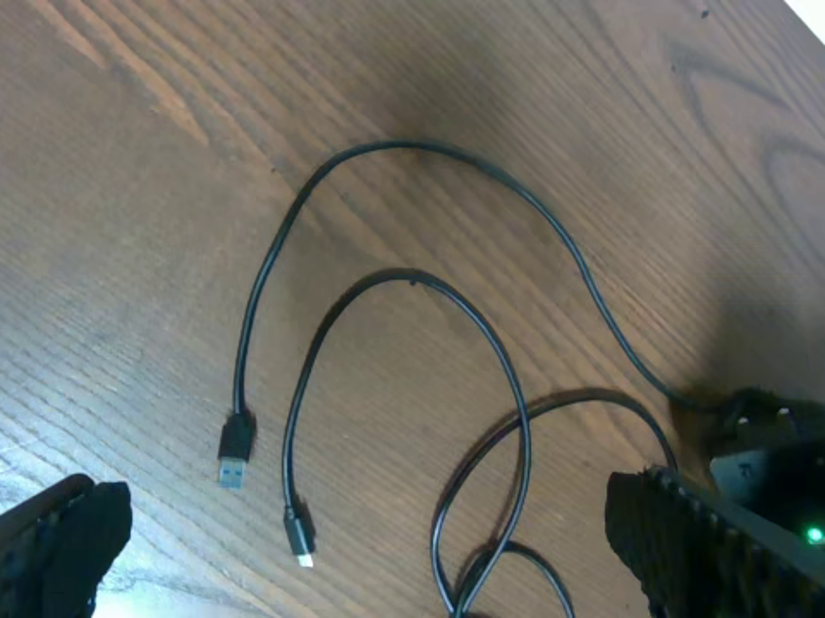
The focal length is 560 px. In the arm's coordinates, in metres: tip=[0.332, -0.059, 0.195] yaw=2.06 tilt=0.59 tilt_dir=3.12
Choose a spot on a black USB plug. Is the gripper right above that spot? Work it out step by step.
Black USB plug: pixel (238, 435)
Going straight down, the gripper lands at: (246, 393)
Error right in the image ≈ -0.005 m
Error up in the image ≈ -0.021 m
Image right, in the arm's axes = (cos(yaw), sin(yaw)) = (cos(2.06), sin(2.06)) = (-0.470, 0.883)
Image up, in the arm's axes = (-sin(yaw), cos(yaw)) = (-0.883, -0.470)
Move = error right × image right + error up × image up = -0.005 × (-0.470, 0.883) + (-0.021) × (-0.883, -0.470) = (0.021, 0.005) m
Target = tip + move = (0.332, -0.059) + (0.021, 0.005) = (0.353, -0.054) m
Length of the move = √(0.021² + 0.005²) = 0.022 m
Lined up (within 0.02 m)? 0.022 ≥ 0.02, so no
